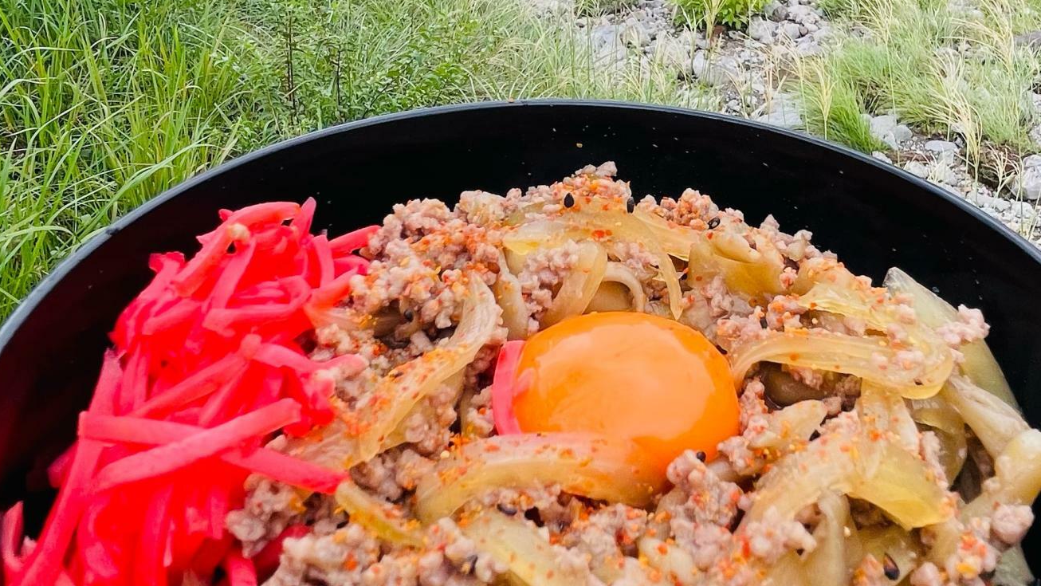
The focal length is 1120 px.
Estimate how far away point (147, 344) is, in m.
0.147
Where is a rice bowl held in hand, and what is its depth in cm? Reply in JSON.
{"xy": [536, 572], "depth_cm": 13.1}
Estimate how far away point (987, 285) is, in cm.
15.6
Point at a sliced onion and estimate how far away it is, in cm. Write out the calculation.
Location: (534, 470)
Edge pixels: (419, 483), (646, 464)
Apparent span = sqrt((646 - 419)^2 + (483 - 464)^2) = 228 px
Actual span: about 2.8 cm
Depth = focal length * actual span / apparent span = 1120 * 2.8 / 228 = 13.8 cm
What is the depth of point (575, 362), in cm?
15.2
